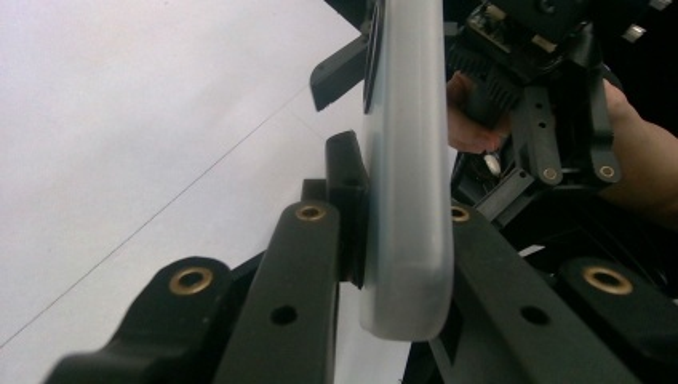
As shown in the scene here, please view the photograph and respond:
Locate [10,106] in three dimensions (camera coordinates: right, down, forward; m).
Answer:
(-0.195, -0.051, 0.204)

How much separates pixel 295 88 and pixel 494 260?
0.32 metres

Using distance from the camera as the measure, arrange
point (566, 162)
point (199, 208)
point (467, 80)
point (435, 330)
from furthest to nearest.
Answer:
point (199, 208)
point (467, 80)
point (566, 162)
point (435, 330)

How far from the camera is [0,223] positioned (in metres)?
0.17

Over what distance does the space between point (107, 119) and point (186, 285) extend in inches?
8.77

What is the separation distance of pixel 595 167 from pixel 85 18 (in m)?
0.35

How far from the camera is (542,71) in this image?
0.523 ft

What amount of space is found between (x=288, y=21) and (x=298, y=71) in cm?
8.8

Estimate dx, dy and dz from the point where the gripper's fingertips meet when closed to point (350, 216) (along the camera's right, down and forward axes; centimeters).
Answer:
(-0.2, 1.1, -2.1)

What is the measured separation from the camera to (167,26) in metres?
0.31

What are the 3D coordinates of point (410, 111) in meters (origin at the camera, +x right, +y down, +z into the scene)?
(0.014, -0.017, 0.071)

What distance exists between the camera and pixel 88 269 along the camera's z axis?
182mm

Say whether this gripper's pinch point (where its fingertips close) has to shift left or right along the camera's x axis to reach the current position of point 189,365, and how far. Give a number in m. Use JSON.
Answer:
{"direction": "left", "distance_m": 0.025}

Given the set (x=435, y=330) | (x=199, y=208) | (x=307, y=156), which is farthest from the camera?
(x=307, y=156)

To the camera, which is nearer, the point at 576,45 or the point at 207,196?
the point at 576,45

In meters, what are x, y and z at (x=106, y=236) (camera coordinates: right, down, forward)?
(-0.132, 0.025, 0.195)

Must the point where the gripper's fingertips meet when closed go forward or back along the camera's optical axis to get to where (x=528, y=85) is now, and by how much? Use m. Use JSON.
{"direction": "forward", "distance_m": 0.056}

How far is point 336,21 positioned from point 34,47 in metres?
0.35

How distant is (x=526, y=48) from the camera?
0.16m

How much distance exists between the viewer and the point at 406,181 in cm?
6.7

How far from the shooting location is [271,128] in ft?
1.01

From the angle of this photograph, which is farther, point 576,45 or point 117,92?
point 117,92

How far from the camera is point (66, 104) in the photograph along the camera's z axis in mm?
222

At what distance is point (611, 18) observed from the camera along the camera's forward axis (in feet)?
0.52

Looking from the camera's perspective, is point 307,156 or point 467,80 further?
point 307,156

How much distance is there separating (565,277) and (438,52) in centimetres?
5.2

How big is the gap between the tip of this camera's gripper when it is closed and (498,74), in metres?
0.11
